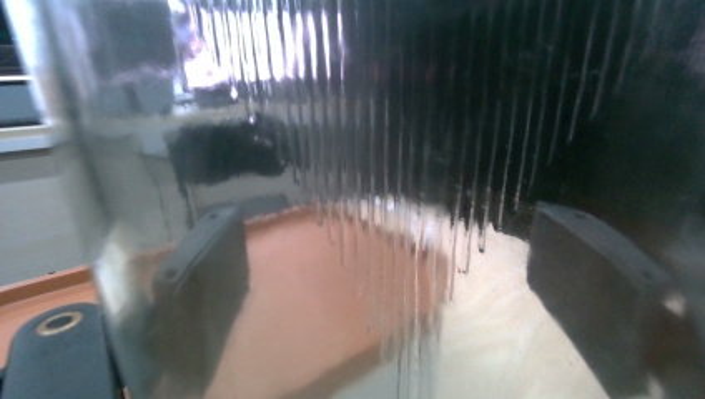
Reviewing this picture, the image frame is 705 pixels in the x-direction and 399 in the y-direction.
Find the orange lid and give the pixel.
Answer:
(316, 291)

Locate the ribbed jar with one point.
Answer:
(374, 167)

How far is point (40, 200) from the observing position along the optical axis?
1155mm

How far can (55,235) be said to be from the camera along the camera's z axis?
3.928 feet

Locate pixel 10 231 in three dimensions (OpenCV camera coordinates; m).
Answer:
(-1.083, 0.102, 1.134)

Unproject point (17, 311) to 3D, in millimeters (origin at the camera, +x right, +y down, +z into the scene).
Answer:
(-197, 66, 210)

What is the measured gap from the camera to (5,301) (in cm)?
21.7

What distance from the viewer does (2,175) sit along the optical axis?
1090 mm

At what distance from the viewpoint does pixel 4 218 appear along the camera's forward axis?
111.8 centimetres

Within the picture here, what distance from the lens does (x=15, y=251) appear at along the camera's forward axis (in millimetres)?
1152

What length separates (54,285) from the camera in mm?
229

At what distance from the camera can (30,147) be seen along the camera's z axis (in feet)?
3.638
